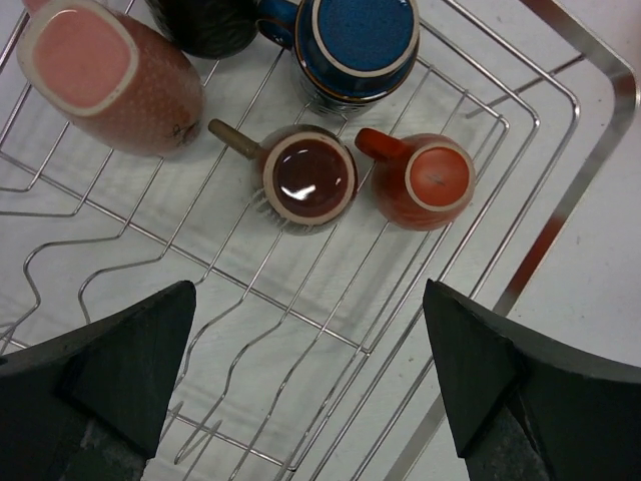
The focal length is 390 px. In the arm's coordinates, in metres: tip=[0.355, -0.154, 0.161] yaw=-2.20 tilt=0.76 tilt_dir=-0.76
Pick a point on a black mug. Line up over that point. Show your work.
Black mug: pixel (207, 29)
Spot straight below the gripper: (289, 258)
Offset right in the picture: about -0.045 m
Offset up in the picture: about 0.130 m
Picture right, in the arm's axes = (cos(yaw), sin(yaw)) = (cos(-2.20), sin(-2.20)) = (-0.589, -0.808)
Picture up, in the arm's axes = (-sin(yaw), cos(yaw)) = (0.808, -0.589)
Move = offset right * picture right + offset up * picture up = -0.045 * (-0.589, -0.808) + 0.130 * (0.808, -0.589) = (0.132, -0.040) m
New position = tip + move = (0.355, -0.154) + (0.132, -0.040) = (0.487, -0.194) m
Distance to move = sqrt(0.132^2 + (-0.040)^2) = 0.138 m
Already lined up (within 0.02 m)? 0.138 >= 0.02, so no
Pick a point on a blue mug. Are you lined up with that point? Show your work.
Blue mug: pixel (355, 47)
Spot straight below the gripper: (289, 258)
Offset right in the picture: about 0.025 m
Offset up in the picture: about 0.110 m
Picture right, in the arm's axes = (cos(yaw), sin(yaw)) = (cos(-2.20), sin(-2.20)) = (-0.589, -0.808)
Picture up, in the arm's axes = (-sin(yaw), cos(yaw)) = (0.808, -0.589)
Move = offset right * picture right + offset up * picture up = 0.025 * (-0.589, -0.808) + 0.110 * (0.808, -0.589) = (0.074, -0.085) m
New position = tip + move = (0.355, -0.154) + (0.074, -0.085) = (0.429, -0.239) m
Distance to move = sqrt(0.074^2 + (-0.085)^2) = 0.113 m
Lined up (within 0.02 m)? 0.113 >= 0.02, so no
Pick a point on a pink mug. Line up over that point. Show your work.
Pink mug: pixel (107, 70)
Spot straight below the gripper: (289, 258)
Offset right in the picture: about -0.078 m
Offset up in the picture: about 0.093 m
Picture right, in the arm's axes = (cos(yaw), sin(yaw)) = (cos(-2.20), sin(-2.20)) = (-0.589, -0.808)
Picture up, in the arm's axes = (-sin(yaw), cos(yaw)) = (0.808, -0.589)
Move = offset right * picture right + offset up * picture up = -0.078 * (-0.589, -0.808) + 0.093 * (0.808, -0.589) = (0.121, 0.008) m
New position = tip + move = (0.355, -0.154) + (0.121, 0.008) = (0.476, -0.146) m
Distance to move = sqrt(0.121^2 + 0.008^2) = 0.121 m
Already lined up (within 0.02 m)? 0.121 >= 0.02, so no
